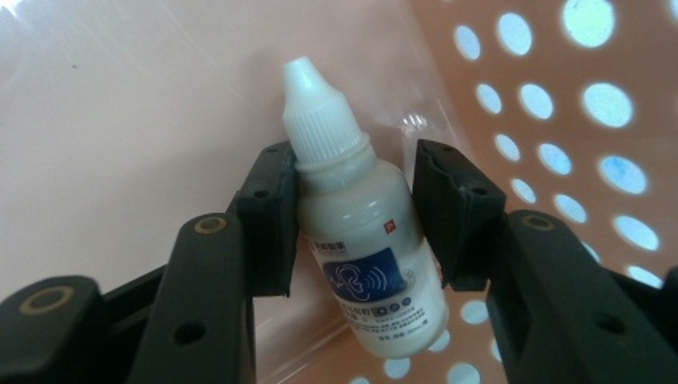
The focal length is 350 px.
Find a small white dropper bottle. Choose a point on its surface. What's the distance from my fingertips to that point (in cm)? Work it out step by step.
Where the fingertips would meet: at (354, 177), depth ≈ 10.8 cm
Small white dropper bottle: at (360, 240), depth ≈ 8.6 cm
Ahead = object depth - fingertip depth = 8.6 - 10.8 = -2.2 cm
Right of the fingertips ≈ 0.1 cm
Down from the fingertips ≈ 1.7 cm
Straight-line distance = √(ahead² + right² + down²) = √((-2.2)² + 0.1² + 1.7²) = 2.8 cm
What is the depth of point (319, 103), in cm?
8.1
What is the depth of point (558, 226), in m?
0.071
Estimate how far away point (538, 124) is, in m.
0.078
